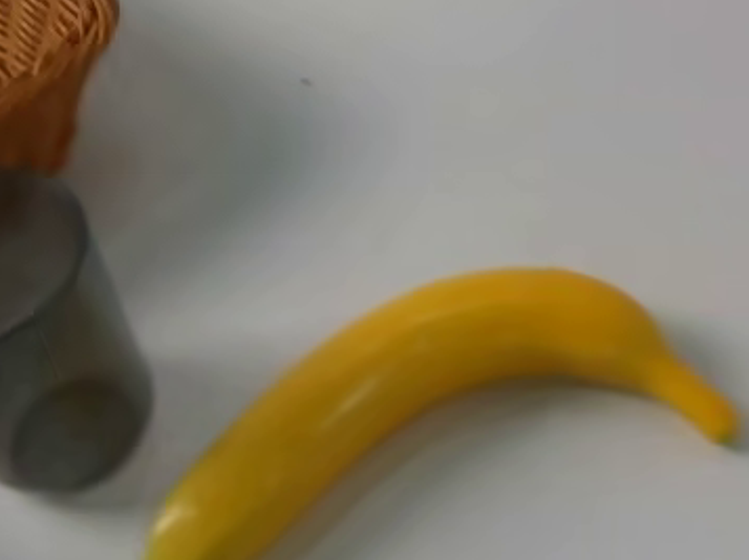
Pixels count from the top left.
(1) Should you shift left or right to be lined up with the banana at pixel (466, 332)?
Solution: Right
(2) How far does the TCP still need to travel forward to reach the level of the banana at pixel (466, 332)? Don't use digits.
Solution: Twenty-eight centimetres
